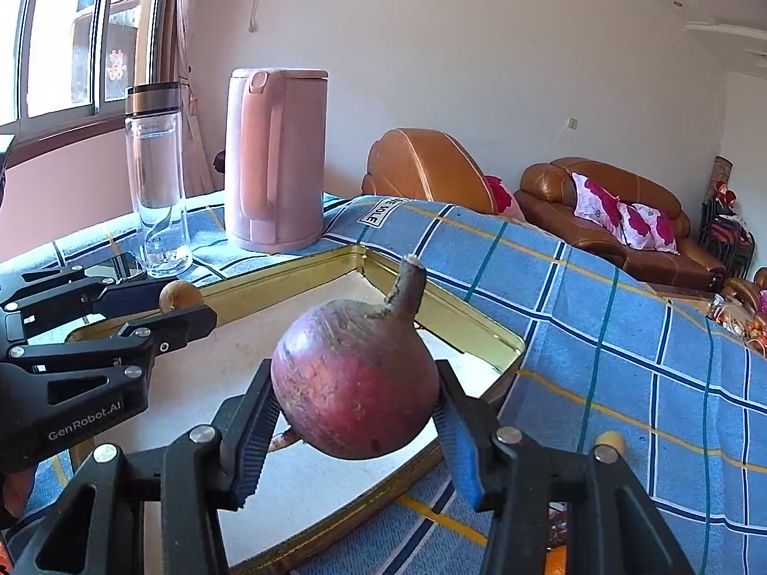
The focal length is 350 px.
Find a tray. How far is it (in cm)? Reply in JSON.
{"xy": [309, 498], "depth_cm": 16.2}
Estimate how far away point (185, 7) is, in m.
1.43
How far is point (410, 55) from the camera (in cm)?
200.9
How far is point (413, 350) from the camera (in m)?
0.09
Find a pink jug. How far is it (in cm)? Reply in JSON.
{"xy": [275, 108], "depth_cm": 30.6}
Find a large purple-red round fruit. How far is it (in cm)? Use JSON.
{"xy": [353, 372], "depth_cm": 8.4}
